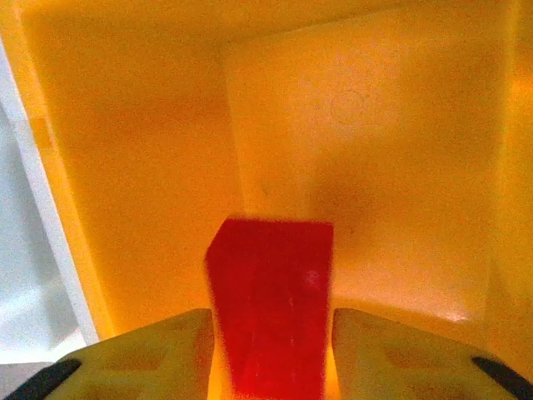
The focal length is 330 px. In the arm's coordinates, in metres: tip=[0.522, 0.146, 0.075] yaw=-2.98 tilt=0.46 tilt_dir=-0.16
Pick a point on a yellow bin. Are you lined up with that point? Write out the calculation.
Yellow bin: pixel (375, 117)
Going straight down, the gripper lands at: (272, 324)
Gap right in the image ≈ 0.016 m
Gap up in the image ≈ 0.055 m
Image right, in the arm's axes = (cos(yaw), sin(yaw)) = (cos(-2.98), sin(-2.98)) = (-0.987, -0.161)
Image up, in the arm's axes = (-sin(yaw), cos(yaw)) = (0.161, -0.987)
Move = gap right × image right + gap up × image up = 0.016 × (-0.987, -0.161) + 0.055 × (0.161, -0.987) = (-0.007, -0.057) m
Target = tip + move = (0.522, 0.146) + (-0.007, -0.057) = (0.515, 0.089) m
Length of the move = √((-0.007)² + (-0.057)²) = 0.057 m
Lined up (within 0.02 m)? 0.057 ≥ 0.02, so no
